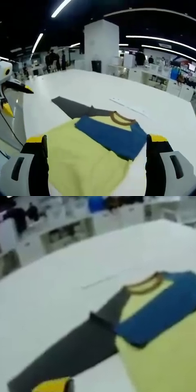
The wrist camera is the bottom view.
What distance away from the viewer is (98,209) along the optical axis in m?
2.324

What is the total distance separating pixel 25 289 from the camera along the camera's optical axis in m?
0.770

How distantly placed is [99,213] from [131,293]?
6.812 ft

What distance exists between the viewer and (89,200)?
2255mm

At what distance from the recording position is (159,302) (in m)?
0.419

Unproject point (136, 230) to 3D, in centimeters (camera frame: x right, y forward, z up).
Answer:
(21.9, 102.1, 41.2)

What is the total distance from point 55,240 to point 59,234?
0.198 metres

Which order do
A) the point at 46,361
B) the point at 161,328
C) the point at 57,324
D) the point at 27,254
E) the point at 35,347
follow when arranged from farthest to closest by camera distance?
the point at 27,254
the point at 57,324
the point at 35,347
the point at 46,361
the point at 161,328

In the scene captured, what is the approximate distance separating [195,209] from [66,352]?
2.513 metres

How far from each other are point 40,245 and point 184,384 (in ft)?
7.813

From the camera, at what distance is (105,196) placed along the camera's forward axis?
89.22 inches

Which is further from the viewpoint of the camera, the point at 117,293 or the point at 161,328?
the point at 117,293

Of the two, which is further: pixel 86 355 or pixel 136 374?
pixel 86 355

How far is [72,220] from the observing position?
2.283 m

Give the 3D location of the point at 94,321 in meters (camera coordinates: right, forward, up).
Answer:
(-0.010, 0.441, -0.071)

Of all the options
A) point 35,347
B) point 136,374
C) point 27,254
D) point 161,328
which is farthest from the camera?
point 27,254

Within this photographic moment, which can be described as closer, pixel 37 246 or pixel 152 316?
pixel 152 316

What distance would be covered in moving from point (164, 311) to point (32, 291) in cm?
56.9

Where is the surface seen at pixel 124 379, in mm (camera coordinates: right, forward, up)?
(40, 288, -160)

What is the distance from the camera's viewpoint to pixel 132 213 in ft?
7.540

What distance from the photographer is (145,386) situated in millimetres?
261

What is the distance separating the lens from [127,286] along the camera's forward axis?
52.0cm

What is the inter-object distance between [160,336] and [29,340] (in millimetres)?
377
